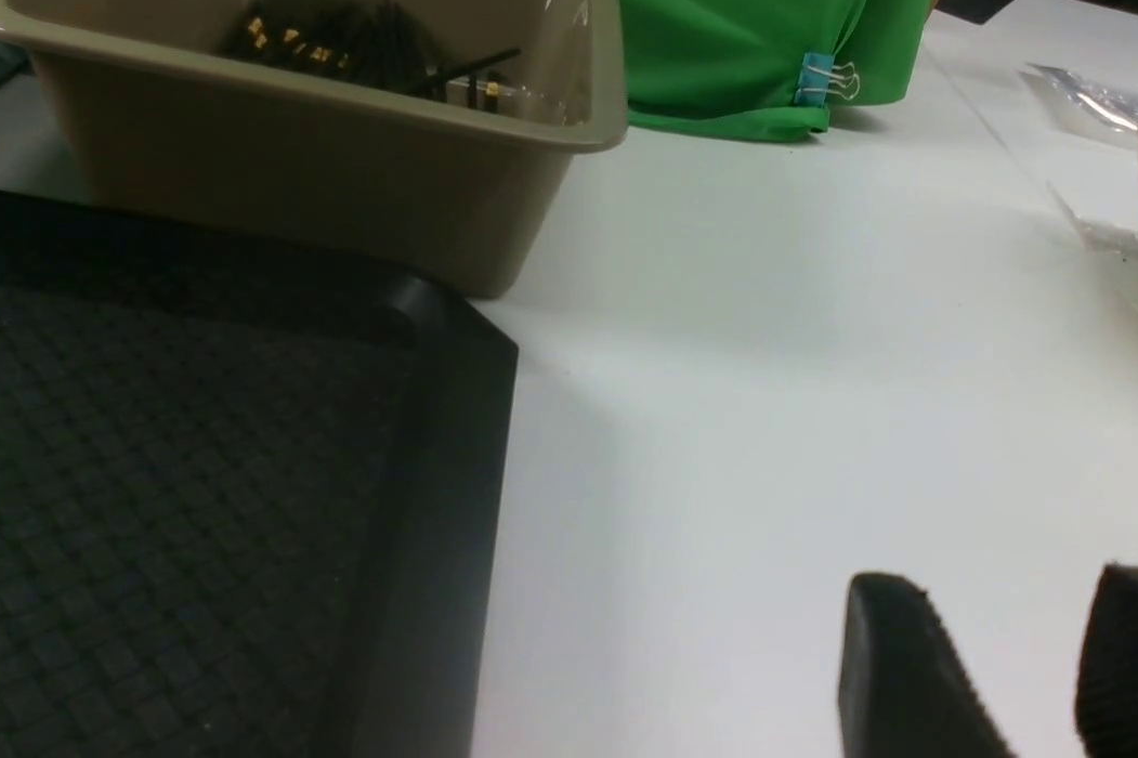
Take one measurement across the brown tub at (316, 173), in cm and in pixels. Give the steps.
Actual size ≈ 20.6 cm
Opposite edges: (67, 138), (623, 138)
Size in pixels = 623 - 67 = 556 px
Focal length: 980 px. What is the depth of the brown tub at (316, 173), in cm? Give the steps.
Distance = focal length * actual size / size in pixels = 980 * 20.6 / 556 = 36.3 cm
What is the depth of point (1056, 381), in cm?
49.2
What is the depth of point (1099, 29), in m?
1.263
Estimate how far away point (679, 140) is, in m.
0.638
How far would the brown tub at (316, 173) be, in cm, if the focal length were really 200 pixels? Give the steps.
Distance = focal length * actual size / size in pixels = 200 * 20.6 / 556 = 7.4 cm
